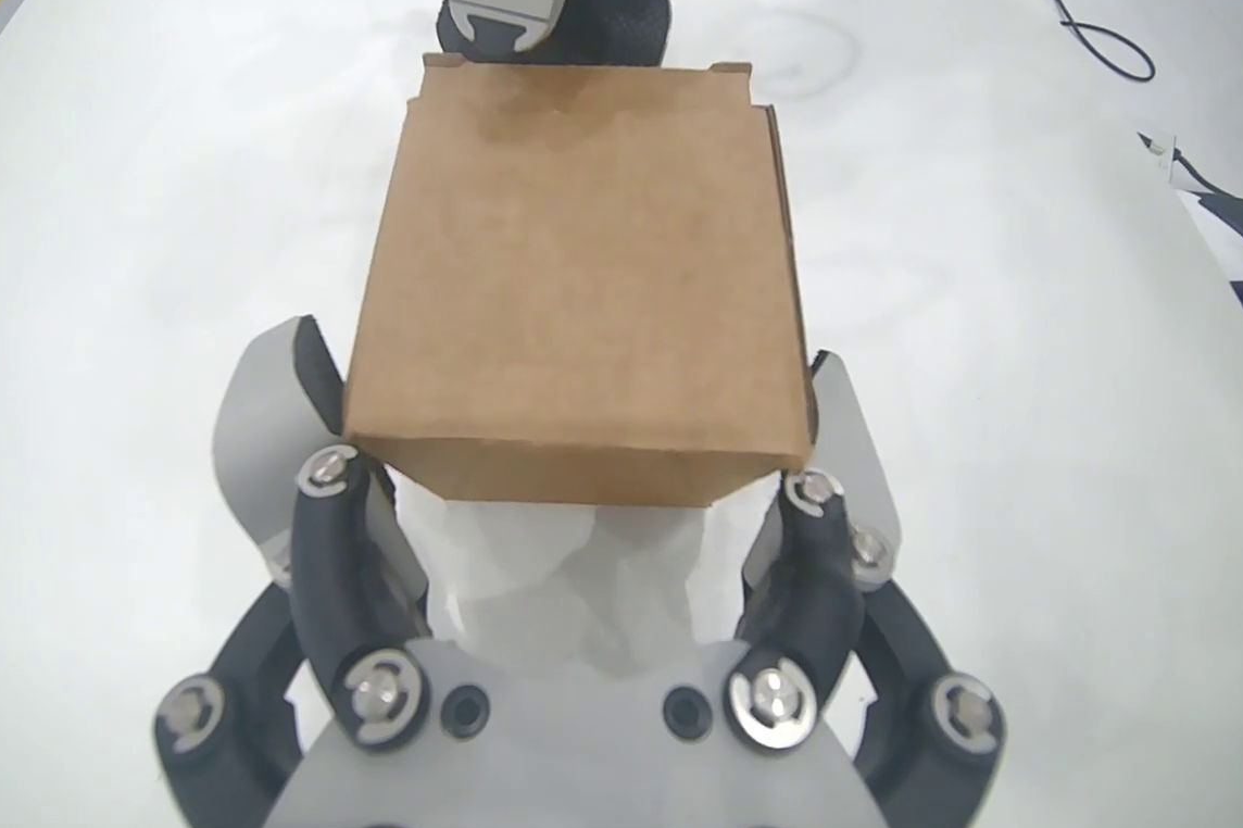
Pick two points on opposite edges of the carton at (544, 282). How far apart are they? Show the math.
Real span ~ 8.0 cm
Edges: (367, 278), (798, 290)
Span in pixels = sqrt((798 - 367)**2 + (290 - 278)**2) = 431 px
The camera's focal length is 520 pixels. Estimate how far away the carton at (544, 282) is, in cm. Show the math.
Distance = focal length * real span / span in pixels = 520 * 8.0 / 431 = 9.7 cm
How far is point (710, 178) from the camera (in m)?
0.107
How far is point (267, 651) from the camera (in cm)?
7.9
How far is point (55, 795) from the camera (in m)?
0.124
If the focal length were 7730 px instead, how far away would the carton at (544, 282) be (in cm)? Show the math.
Distance = focal length * real span / span in pixels = 7730 * 8.0 / 431 = 143.5 cm
